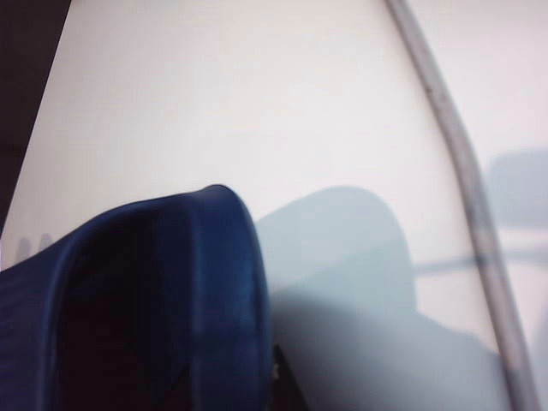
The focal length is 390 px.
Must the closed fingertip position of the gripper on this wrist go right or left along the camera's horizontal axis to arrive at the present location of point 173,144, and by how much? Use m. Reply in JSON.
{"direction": "left", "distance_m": 0.075}

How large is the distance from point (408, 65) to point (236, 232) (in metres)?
0.12

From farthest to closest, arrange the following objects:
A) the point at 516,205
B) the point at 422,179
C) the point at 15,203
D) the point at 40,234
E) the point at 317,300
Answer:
the point at 15,203
the point at 40,234
the point at 317,300
the point at 422,179
the point at 516,205

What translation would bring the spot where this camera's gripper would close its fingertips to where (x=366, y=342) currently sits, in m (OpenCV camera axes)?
(0.043, 0.017, 0.058)

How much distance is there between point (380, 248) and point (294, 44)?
5.36 inches

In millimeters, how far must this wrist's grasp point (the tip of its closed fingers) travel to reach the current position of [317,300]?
84

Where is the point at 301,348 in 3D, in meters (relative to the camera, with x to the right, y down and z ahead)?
(0.010, 0.065, 0.175)

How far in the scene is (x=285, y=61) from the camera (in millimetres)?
231

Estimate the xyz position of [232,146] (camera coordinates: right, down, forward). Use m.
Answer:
(-0.030, -0.037, 0.250)

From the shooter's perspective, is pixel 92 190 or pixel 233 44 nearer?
pixel 233 44

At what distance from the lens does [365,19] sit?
7.62 inches

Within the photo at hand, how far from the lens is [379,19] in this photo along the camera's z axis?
0.612ft

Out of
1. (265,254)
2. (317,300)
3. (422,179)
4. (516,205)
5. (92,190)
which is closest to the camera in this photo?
(516,205)

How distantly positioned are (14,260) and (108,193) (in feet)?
1.07

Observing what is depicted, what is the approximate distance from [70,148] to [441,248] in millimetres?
503

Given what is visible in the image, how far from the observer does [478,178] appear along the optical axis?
13.6 centimetres

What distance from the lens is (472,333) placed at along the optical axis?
0.13 m

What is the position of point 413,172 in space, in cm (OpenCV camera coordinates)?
(5.4, -1.3, 15.6)

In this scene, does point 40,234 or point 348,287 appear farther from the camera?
point 40,234

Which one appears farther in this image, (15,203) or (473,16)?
(15,203)

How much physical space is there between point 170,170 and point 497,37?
230 millimetres

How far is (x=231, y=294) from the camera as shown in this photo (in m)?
0.09

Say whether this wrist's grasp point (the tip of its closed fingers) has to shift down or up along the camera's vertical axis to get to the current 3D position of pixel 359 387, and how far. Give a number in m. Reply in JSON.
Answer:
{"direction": "down", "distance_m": 0.034}

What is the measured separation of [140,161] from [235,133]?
0.13 meters

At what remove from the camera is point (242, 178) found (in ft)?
0.77

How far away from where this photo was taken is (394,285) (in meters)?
0.15

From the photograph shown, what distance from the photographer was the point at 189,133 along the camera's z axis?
0.965ft
